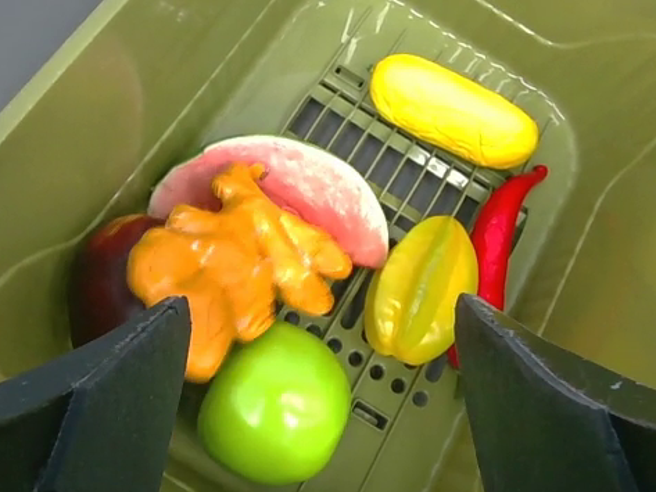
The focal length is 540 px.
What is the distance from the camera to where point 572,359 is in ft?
0.322

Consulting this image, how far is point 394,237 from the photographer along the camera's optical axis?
1.159ft

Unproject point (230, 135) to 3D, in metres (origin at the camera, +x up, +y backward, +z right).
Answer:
(0.074, -0.360, -0.065)

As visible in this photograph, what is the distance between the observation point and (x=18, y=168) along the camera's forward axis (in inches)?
8.10

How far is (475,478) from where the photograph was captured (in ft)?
0.984

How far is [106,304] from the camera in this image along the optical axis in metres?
0.255

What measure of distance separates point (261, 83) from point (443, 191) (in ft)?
0.478

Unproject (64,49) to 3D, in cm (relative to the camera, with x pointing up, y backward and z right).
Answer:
(7.5, -20.1, -10.0)

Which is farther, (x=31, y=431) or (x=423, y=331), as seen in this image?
(x=423, y=331)

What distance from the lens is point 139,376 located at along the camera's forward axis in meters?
0.108

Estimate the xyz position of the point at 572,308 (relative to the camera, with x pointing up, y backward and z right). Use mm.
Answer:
(-36, -315, 141)

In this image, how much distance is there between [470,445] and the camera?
12.62 inches

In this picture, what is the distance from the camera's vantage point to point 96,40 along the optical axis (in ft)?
0.680

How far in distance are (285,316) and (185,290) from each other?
0.292 ft

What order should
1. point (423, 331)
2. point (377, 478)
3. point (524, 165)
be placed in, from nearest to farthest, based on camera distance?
point (423, 331)
point (377, 478)
point (524, 165)

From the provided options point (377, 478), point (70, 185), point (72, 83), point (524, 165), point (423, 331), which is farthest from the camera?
point (524, 165)

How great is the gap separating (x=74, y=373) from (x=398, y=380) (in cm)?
27.7

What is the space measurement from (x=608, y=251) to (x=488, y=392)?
0.235m

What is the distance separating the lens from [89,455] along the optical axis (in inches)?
3.38

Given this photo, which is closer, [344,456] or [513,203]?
[344,456]

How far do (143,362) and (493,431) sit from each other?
0.244 feet

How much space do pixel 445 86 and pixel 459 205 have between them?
8.0cm

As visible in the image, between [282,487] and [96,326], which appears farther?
[282,487]
